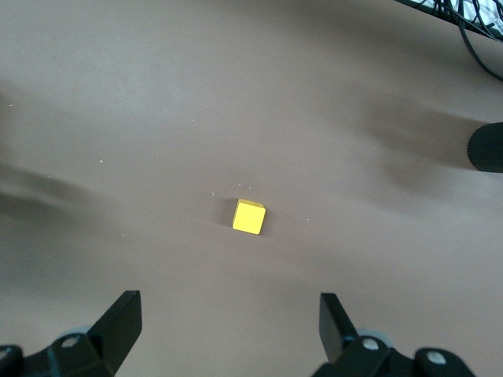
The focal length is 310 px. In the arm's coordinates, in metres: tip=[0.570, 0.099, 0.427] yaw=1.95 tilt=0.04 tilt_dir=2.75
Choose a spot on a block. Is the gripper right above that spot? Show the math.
Block: at (249, 216)
Spot straight below the gripper: (239, 204)
Gap right in the image ≈ 0.018 m
Gap up in the image ≈ -0.022 m
Image right, in the arm's axes = (cos(yaw), sin(yaw)) = (cos(1.95), sin(1.95)) = (-0.370, 0.929)
Image up, in the arm's axes = (-sin(yaw), cos(yaw)) = (-0.929, -0.370)
Move = gap right · image right + gap up · image up = 0.018 · (-0.370, 0.929) + (-0.022) · (-0.929, -0.370) = (0.014, 0.025) m
New position = tip + move = (0.570, 0.099) + (0.014, 0.025) = (0.584, 0.124) m
Length of the move = √(0.014² + 0.025²) = 0.029 m
Lined up (within 0.02 m)? 0.029 ≥ 0.02, so no
